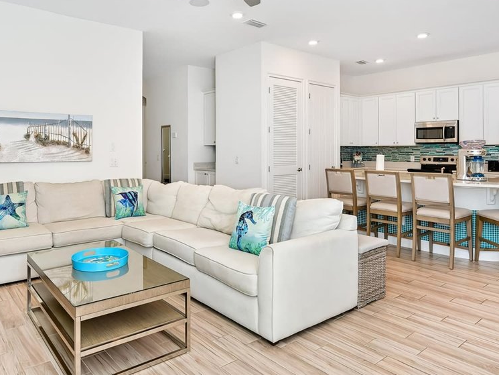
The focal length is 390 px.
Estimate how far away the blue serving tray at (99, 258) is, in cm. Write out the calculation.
Edge pixels: (71, 261), (128, 258)
Physical size: about 39.4 cm
Size in the image = sqrt((128 - 71)^2 + (261 - 258)^2) = 57 px
Depth = focal length * physical size / size in the image = 390 * 39.4 / 57 = 269.6 cm
